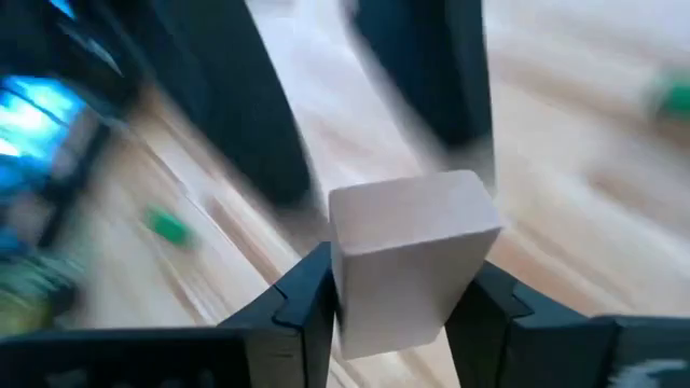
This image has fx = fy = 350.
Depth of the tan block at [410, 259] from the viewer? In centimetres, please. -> 6.3 cm
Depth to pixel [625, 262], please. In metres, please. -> 0.216 m
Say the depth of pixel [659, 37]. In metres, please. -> 0.225 m
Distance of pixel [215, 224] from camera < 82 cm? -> yes
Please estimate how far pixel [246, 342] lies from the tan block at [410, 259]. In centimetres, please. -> 3.4 cm
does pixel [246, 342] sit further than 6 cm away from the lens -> no
